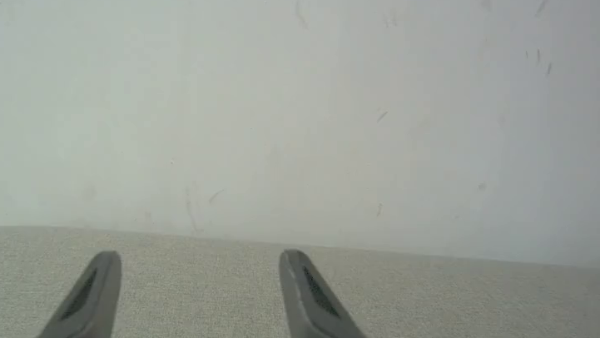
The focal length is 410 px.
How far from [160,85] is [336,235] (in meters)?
0.322

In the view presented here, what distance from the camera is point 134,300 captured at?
31.0 centimetres

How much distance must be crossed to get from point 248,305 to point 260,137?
0.875 feet

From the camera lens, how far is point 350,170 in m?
0.575

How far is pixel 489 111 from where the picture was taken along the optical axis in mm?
564

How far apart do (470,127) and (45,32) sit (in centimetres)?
54.1

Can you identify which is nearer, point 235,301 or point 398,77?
point 235,301

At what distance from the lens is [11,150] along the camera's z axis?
508 mm

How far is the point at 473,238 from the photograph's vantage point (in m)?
0.636

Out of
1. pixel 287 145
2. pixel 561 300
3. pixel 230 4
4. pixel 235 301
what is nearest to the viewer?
pixel 235 301

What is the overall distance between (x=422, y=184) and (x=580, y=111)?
7.94 inches

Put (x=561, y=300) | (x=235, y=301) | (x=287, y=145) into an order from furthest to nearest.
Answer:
(x=287, y=145) → (x=561, y=300) → (x=235, y=301)

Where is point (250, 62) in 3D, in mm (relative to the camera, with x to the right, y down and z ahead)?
(-61, -127, 507)

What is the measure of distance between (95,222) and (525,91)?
593 millimetres

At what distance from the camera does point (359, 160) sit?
571mm

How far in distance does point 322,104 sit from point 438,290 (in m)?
0.255

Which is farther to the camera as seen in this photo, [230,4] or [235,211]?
[235,211]

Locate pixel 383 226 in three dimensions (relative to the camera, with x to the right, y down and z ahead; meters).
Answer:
(0.115, 0.083, 0.613)

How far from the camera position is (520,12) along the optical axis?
0.522 meters

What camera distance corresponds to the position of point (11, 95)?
482 mm

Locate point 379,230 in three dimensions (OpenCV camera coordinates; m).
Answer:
(0.110, 0.089, 0.615)

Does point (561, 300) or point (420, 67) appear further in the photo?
point (420, 67)

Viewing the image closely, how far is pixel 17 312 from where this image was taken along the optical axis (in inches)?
10.79
